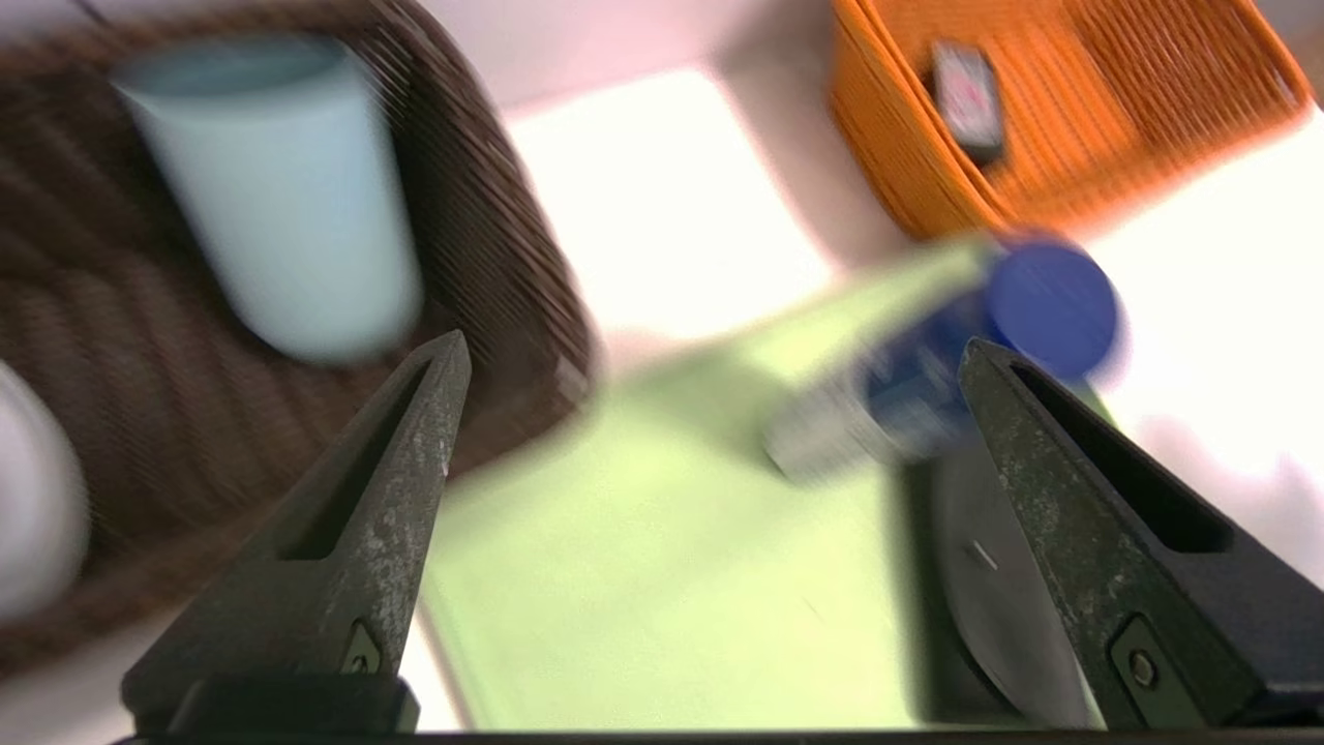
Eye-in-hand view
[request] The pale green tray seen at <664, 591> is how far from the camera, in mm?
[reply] 314 millimetres or so.
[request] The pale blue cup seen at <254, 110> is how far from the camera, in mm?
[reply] 224 millimetres or so.
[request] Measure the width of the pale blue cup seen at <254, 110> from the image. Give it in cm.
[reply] That'd be about 8.2 centimetres.
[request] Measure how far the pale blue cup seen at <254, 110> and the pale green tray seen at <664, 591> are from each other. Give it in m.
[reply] Roughly 0.253 metres in a straight line.
